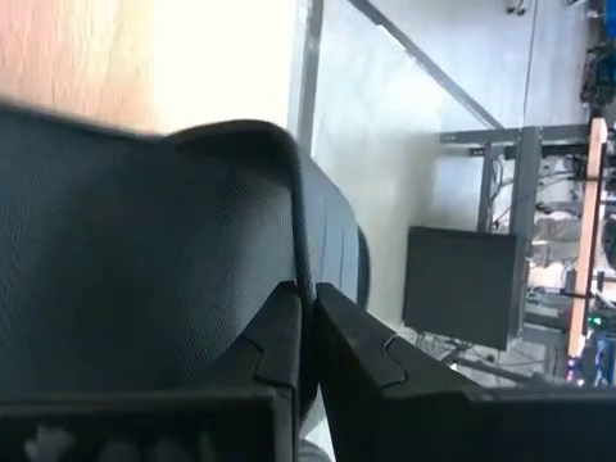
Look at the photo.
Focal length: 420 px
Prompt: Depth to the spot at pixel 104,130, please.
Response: 0.12 meters

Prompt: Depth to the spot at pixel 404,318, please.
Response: 2.47 meters

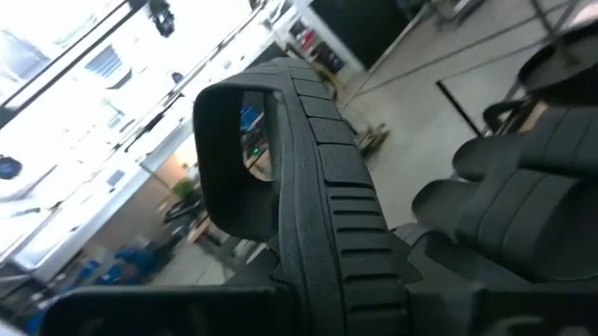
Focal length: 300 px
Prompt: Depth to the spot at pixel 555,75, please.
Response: 0.41 meters

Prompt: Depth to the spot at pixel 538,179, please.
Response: 0.30 meters

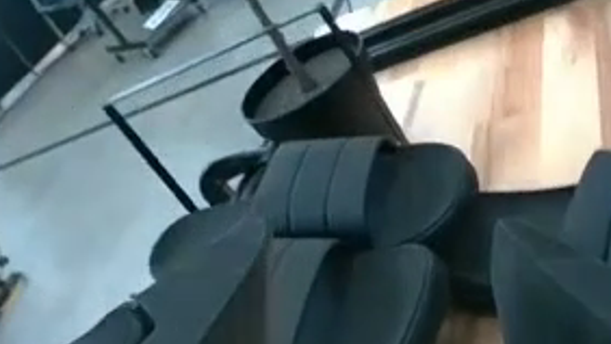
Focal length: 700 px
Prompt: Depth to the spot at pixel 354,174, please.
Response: 0.44 meters

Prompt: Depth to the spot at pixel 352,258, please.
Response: 0.40 meters

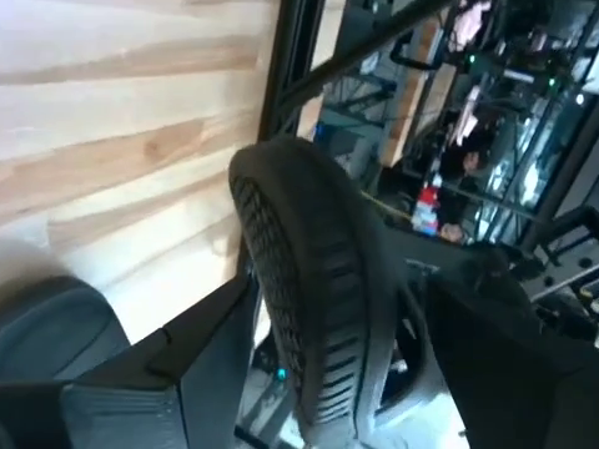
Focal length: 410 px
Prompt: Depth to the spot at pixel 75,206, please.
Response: 0.31 meters

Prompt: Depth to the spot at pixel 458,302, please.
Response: 0.09 meters

